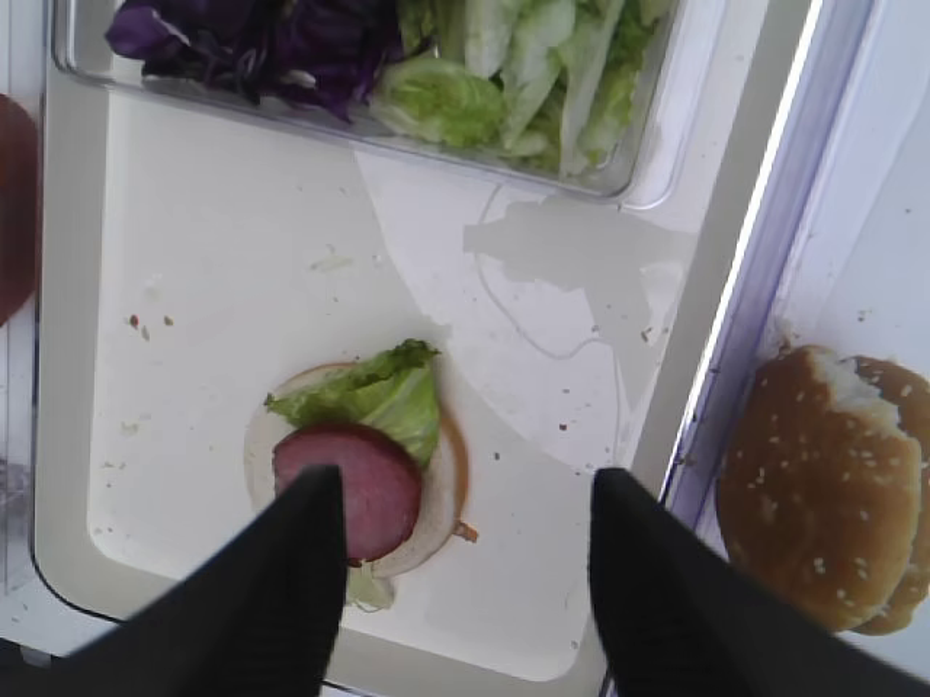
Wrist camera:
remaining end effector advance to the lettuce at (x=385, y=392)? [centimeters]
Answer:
about 13.4 centimeters
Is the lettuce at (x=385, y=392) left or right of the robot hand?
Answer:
left
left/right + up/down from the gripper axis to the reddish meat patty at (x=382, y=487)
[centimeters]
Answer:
left by 3.2 centimeters, then down by 8.0 centimeters
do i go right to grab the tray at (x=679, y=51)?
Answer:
yes
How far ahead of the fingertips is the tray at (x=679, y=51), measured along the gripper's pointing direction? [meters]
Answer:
about 0.160 meters
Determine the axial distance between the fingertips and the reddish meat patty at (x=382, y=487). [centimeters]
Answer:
about 12.7 centimeters
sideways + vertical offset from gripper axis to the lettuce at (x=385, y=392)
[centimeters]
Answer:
left by 3.0 centimeters, then down by 4.4 centimeters
